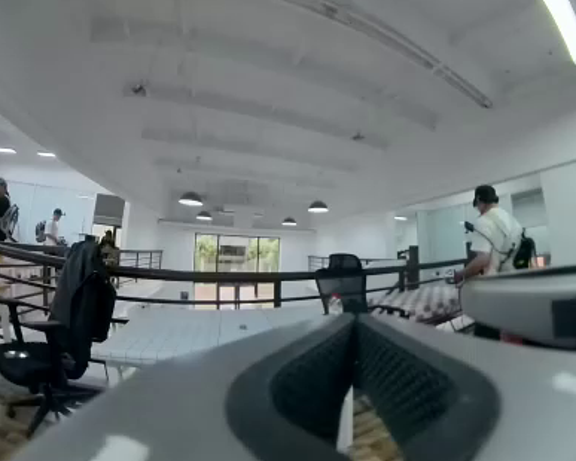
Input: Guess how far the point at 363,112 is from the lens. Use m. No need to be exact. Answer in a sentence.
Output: The point at 363,112 sits about 3.4 meters away.
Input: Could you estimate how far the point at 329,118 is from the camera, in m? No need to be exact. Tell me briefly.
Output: 3.7 meters or so.
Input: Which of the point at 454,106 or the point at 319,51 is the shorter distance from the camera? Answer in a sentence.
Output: The point at 319,51 sits closer.
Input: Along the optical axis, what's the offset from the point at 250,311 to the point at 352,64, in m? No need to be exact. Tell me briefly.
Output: Looks like 0.8 meters.
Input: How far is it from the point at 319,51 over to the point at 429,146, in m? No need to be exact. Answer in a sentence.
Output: I'd say 2.7 meters.
